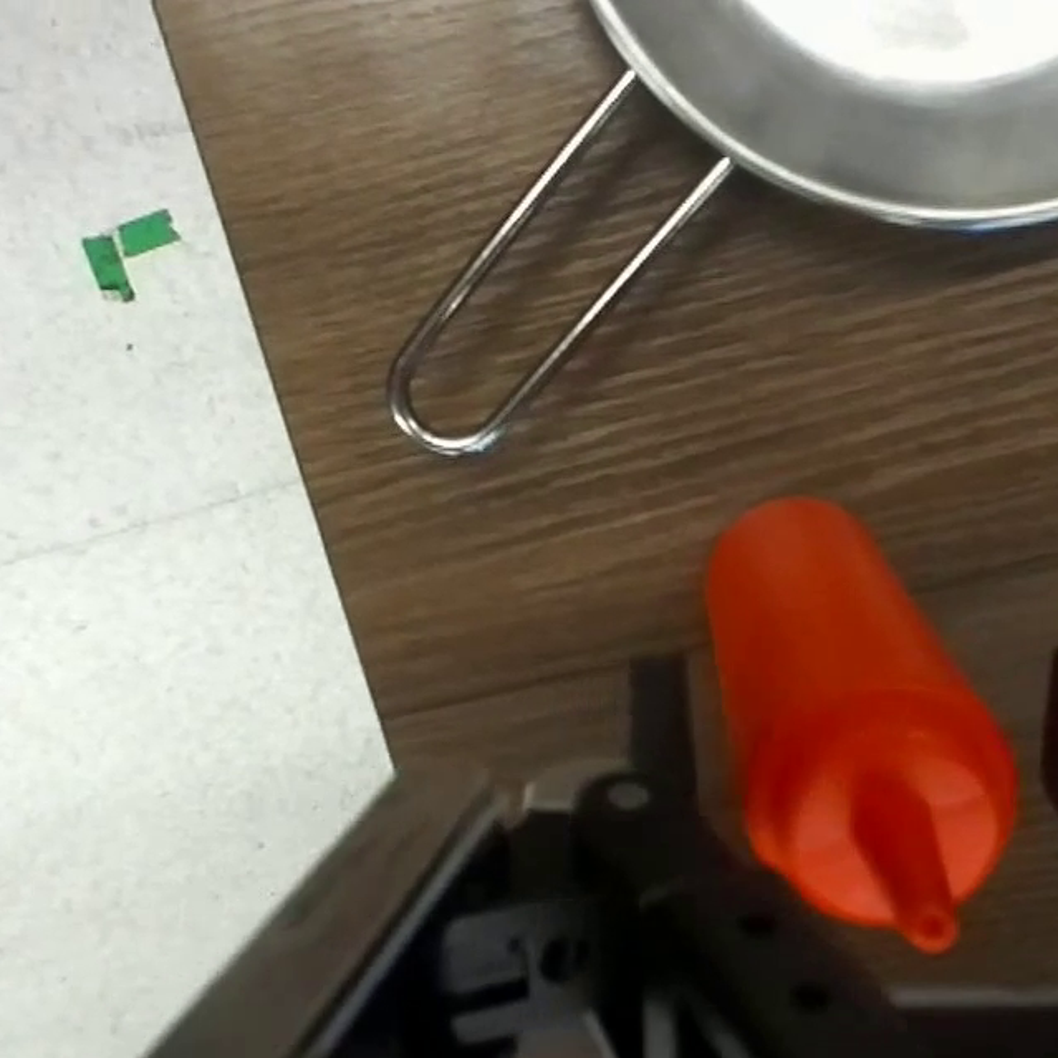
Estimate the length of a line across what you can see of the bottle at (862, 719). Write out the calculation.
Actual size ≈ 3.5 cm
Opposite edges: (740, 803), (953, 658)
Apparent size = √((953 - 740)² + (803 - 658)²) = 258 px
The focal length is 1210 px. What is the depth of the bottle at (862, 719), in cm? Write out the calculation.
Depth = focal length · actual size / apparent size = 1210 · 3.5 / 258 = 16.4 cm
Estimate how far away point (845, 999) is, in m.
0.088
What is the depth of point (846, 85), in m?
0.205
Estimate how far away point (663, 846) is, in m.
0.116
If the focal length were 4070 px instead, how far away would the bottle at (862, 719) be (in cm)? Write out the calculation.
Depth = focal length · actual size / apparent size = 4070 · 3.5 / 258 = 55.2 cm
